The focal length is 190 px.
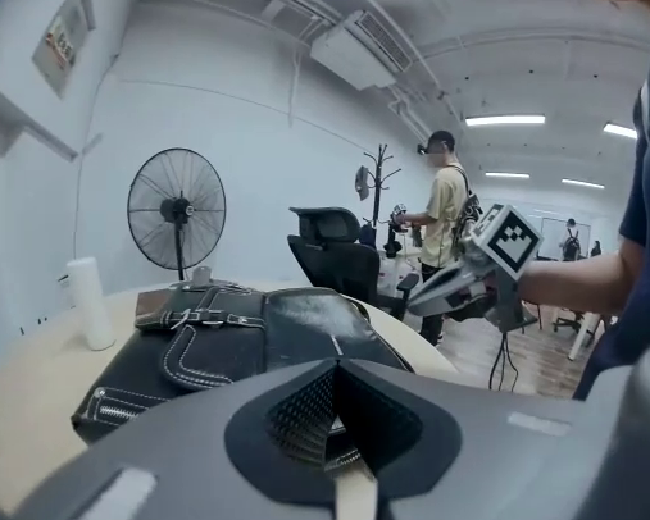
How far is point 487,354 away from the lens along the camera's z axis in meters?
1.305

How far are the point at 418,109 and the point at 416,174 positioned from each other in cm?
122.8

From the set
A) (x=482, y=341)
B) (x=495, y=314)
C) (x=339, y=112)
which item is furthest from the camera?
(x=339, y=112)

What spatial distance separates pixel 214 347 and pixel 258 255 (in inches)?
66.90

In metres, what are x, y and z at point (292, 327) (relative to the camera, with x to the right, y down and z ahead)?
(-0.042, 0.087, 0.239)

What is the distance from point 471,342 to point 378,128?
10.084 ft

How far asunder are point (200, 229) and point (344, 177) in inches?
68.57

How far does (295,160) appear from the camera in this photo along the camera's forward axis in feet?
6.082

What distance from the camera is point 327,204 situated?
218.8 centimetres

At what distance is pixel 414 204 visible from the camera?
3431 millimetres

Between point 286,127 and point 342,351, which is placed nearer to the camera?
point 342,351

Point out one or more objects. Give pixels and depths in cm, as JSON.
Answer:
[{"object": "bag", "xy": [249, 336], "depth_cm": 17.7}]

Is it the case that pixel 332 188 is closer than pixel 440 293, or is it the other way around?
pixel 440 293

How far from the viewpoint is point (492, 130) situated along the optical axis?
250.9 centimetres

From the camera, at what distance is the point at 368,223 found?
166.0 cm

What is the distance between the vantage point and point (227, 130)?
4.585 ft

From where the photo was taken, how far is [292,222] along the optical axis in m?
1.935

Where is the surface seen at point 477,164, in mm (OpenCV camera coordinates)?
(3696, -2386, 3681)
